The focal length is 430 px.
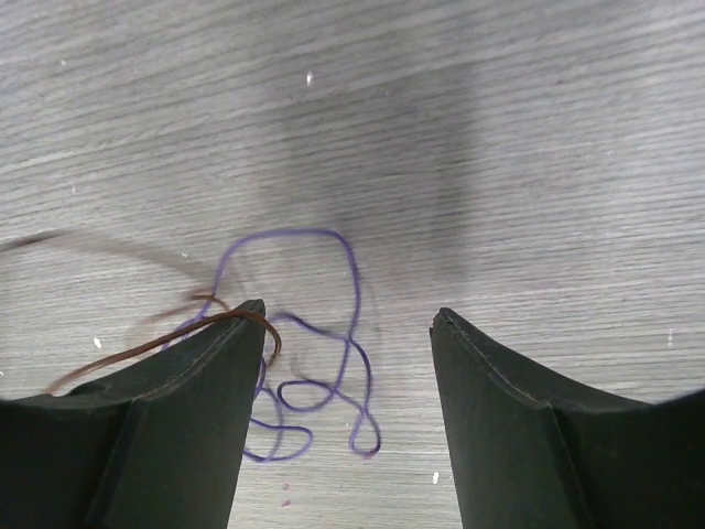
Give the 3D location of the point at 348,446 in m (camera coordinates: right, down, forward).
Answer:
(-0.003, 0.093, 0.218)

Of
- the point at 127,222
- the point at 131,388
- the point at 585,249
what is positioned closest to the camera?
the point at 131,388

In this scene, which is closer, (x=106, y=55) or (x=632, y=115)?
(x=632, y=115)

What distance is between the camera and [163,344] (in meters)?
0.207

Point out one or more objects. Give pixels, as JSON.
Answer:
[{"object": "dark brown strand", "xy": [143, 347]}]

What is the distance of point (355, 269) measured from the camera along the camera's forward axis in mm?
171

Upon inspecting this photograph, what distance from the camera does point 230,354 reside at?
0.368 ft

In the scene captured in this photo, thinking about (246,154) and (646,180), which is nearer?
(646,180)

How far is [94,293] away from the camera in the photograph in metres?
0.204

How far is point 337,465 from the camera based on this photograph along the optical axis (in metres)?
0.227

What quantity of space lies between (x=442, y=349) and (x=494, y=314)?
4.4 centimetres

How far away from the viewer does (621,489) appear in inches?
1.99

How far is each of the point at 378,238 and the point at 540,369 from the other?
84 mm

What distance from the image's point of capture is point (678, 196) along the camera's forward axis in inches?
5.36

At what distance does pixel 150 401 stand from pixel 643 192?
151 mm

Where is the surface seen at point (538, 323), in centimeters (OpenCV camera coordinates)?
(7.1, 2.3, 16.6)

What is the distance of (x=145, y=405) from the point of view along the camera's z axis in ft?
0.221

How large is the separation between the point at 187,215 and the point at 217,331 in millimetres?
76
